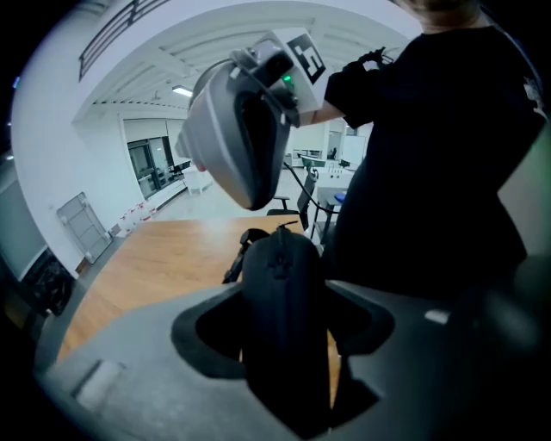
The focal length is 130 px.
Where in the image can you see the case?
(284, 285)

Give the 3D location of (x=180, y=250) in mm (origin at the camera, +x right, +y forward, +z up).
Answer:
(-396, 425, -125)

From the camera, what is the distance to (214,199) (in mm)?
3063

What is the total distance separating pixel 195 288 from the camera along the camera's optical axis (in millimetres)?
311

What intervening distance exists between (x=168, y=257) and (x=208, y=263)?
189 millimetres

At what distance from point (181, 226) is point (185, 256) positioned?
225 mm

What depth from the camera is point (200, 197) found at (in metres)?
3.178

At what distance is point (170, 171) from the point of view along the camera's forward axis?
327.2 cm

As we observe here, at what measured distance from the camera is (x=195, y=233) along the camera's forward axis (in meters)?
0.509

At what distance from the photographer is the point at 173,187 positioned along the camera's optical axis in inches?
124.69

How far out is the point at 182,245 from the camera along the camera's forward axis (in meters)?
0.444

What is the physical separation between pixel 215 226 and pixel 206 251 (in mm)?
151

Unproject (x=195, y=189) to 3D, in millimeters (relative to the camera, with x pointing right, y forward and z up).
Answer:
(-2525, 3327, 857)

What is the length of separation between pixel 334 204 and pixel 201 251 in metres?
1.014

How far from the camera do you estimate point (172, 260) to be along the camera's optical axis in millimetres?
382
